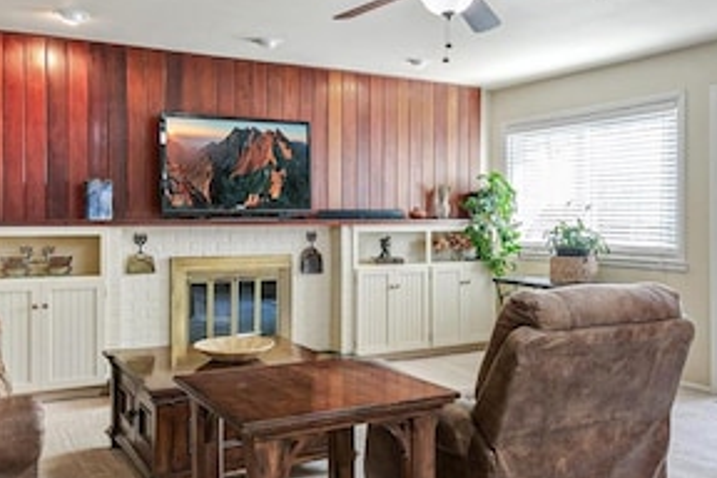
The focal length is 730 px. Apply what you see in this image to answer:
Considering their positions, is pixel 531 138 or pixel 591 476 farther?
pixel 531 138

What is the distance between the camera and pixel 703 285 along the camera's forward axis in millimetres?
5098

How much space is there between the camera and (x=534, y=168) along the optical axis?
664 centimetres

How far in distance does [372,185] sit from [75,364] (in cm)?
287

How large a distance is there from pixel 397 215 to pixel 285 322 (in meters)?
1.31

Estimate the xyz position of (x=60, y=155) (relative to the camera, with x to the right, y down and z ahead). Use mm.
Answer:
(-2091, -588, 5092)

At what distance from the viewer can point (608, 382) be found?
7.99ft

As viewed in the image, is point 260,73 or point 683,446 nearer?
point 683,446

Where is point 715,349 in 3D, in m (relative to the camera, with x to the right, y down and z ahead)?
(2.44, 0.75, 5.00)

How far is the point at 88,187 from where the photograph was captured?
5056 millimetres

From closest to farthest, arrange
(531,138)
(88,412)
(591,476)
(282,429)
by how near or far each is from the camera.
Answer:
(282,429) → (591,476) → (88,412) → (531,138)

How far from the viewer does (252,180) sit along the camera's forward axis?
18.9 ft

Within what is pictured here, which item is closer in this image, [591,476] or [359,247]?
[591,476]

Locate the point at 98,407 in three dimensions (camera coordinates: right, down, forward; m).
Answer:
(-1.66, 1.07, 4.65)

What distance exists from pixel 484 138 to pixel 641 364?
188 inches

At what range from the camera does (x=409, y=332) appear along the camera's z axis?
6.28 meters

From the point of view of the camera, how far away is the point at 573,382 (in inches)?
92.9

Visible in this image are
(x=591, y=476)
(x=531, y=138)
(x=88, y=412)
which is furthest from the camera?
(x=531, y=138)

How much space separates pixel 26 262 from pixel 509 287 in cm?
405

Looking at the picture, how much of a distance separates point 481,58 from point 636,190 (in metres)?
1.57

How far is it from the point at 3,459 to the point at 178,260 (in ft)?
10.9

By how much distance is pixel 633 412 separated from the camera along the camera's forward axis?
2.56m

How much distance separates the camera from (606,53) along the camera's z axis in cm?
541
